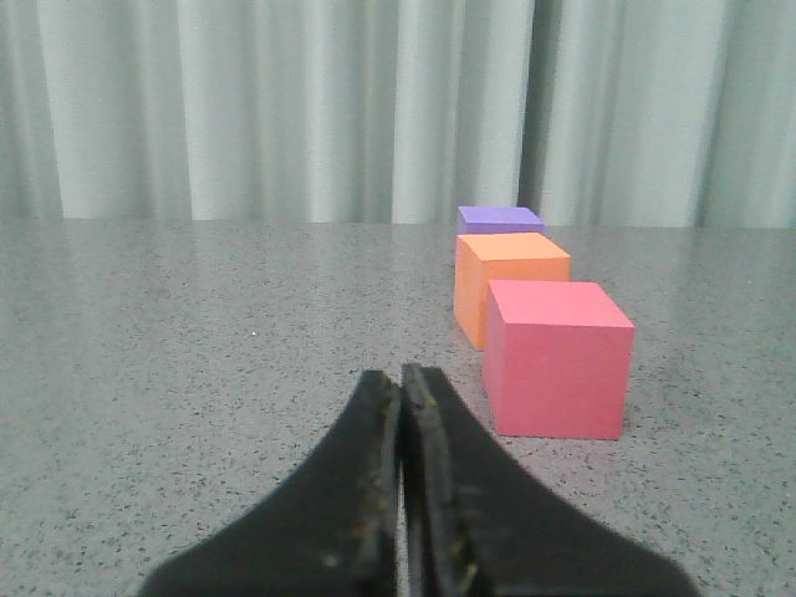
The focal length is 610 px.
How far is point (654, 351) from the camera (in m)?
0.397
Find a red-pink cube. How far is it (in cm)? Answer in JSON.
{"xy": [560, 338], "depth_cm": 28.3}
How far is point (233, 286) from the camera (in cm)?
49.4
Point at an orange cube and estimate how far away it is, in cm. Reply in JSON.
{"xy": [518, 255], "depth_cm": 38.1}
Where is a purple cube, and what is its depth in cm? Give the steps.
Pixel: (476, 220)
Endpoints: (458, 220), (541, 220)
Span in the image = 541 − 458 = 83 px
True span ≈ 6.5 cm
Distance from the camera = focal length × true span / span in the image = 610 × 6.5 / 83 = 47.8 cm
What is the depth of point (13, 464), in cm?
27.0
